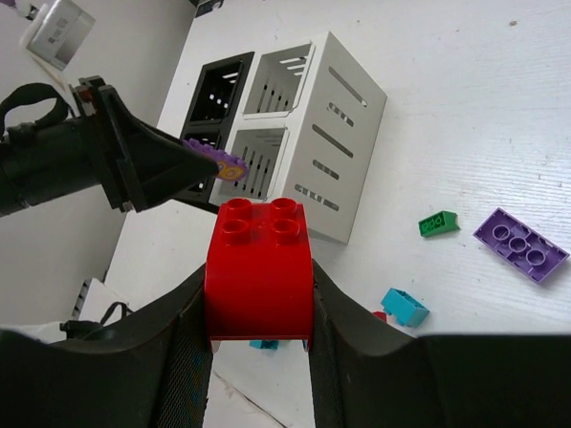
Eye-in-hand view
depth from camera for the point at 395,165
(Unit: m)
roughly 0.427 meters
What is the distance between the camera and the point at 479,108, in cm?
roughly 38.2 centimeters
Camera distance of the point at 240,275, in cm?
roughly 11.0 centimeters
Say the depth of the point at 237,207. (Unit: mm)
roughly 134 millimeters
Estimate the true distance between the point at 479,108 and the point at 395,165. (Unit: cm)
roughly 10.0 centimeters
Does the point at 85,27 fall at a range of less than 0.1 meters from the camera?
no
